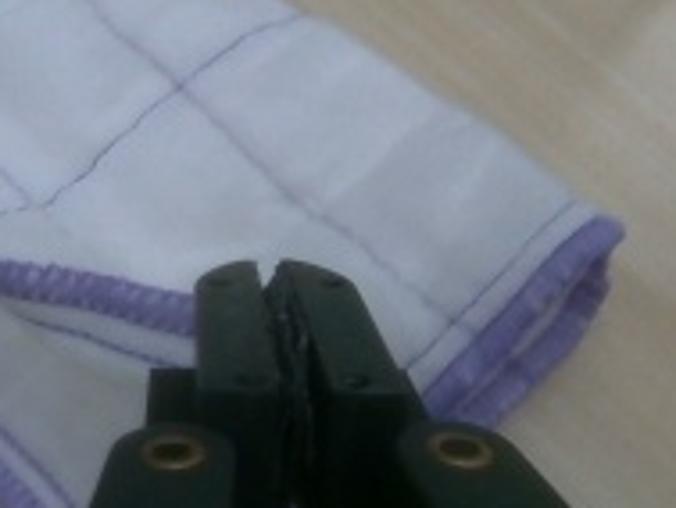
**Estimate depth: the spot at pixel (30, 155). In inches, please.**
The camera is 6.5 inches from the spot at pixel (30, 155).

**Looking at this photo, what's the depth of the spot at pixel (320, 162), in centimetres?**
Roughly 17.4 centimetres from the viewpoint.

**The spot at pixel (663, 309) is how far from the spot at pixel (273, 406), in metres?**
Straight line: 0.124 metres.

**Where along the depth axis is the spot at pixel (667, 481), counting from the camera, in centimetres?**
Around 15.8 centimetres.

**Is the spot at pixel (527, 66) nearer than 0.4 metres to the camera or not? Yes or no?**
yes

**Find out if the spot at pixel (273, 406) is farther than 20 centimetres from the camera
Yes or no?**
no

